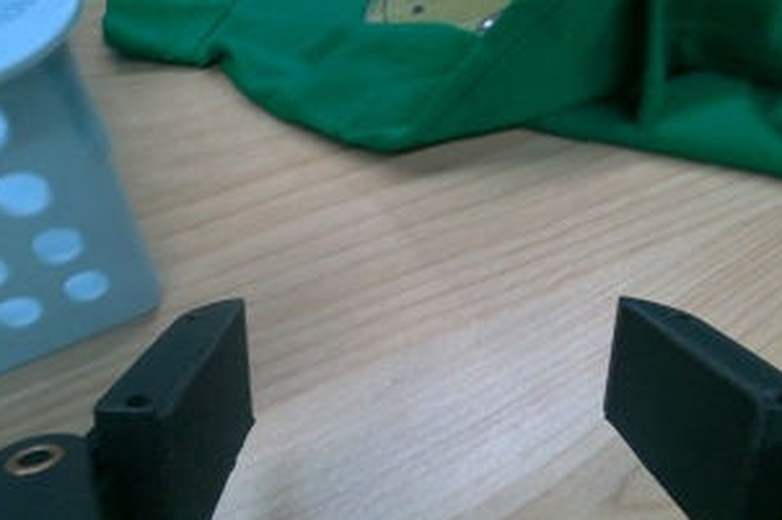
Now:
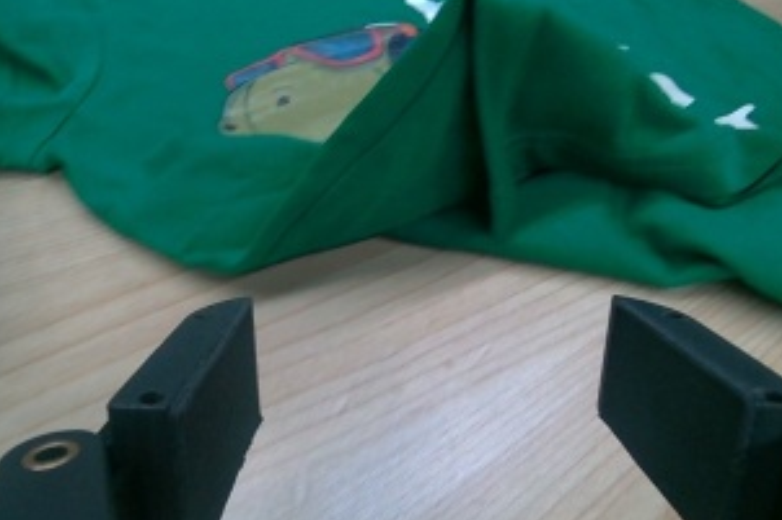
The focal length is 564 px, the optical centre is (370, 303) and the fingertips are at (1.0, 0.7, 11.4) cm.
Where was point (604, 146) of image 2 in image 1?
[757, 35]
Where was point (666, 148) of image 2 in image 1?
out of view
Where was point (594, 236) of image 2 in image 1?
[737, 128]
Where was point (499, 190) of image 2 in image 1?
[651, 76]
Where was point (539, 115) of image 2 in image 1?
[697, 1]
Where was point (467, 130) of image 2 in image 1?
[628, 13]
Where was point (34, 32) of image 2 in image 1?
out of view
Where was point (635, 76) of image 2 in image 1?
out of view
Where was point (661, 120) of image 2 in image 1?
out of view
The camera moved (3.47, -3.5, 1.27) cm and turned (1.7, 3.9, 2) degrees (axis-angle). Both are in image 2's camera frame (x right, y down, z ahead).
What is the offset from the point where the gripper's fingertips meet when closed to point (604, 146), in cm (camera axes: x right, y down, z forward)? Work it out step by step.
In image 1: (757, 35)
Lens distortion: small
With the camera's turn undone = (757, 35) rotated by (-1.7, -3.9, -2) degrees = (690, 54)
Shift in y = 54 - 146 = -92 px
Pixels from centre = 54 - 303 = -249 px
Depth = (focal length * move down - pixels from centre * move ahead) / shift = (564 * (-3.5) - (-249) * 1.27) / (-92) = (-1974 - (-316.23)) / (-92) = -1657.77 / (-92) = 18.0 cm
Right of the camera = (x - centre x) * depth / focal length = (604 - 370) * 18.0 / 564 = 7.5 cm
Down from the camera = (y - centre y) * depth / focal length = (146 - 303) * 18.0 / 564 = -5.0 cm
Offset = (right, down, depth) - fingertips = (7.5, -5.0, 18.0) - (1.0, 0.7, 11.4) = (6.5, -5.7, 6.6) cm
Would the fingertips close on that exact spot? no
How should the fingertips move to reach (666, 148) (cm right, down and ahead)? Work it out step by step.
In image 1: out of view, so can't triangulate
Depth ≈ 18.1 cm
Right of the camera = (x - centre x) * depth / focal length = (666 - 370) * 18.1 / 564 = 9.5 cm
Down from the camera = (y - centre y) * depth / focal length = (148 - 303) * 18.1 / 564 = -5.0 cm
Offset = (right, down, depth) - fingertips = (9.5, -5.0, 18.1) - (1.0, 0.7, 11.4) = (8.5, -5.7, 6.7) cm
Would the fingertips close on that exact spot? no
